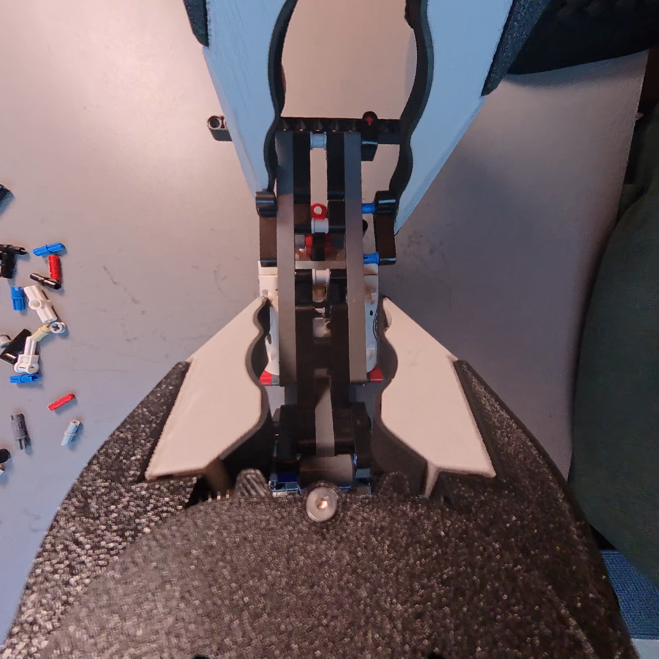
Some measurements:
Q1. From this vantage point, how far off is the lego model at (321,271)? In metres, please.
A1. Roughly 0.131 m.

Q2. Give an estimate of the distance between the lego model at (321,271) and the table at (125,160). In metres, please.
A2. Around 0.168 m.

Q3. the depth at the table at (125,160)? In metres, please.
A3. 0.186 m.

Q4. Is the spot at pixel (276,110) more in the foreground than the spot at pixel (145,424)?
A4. nope

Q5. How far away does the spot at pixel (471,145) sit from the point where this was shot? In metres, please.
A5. Roughly 0.203 m from the viewpoint.

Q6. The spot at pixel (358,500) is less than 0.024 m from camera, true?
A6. nope

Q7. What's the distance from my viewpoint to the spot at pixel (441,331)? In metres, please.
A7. Looks like 0.205 m.

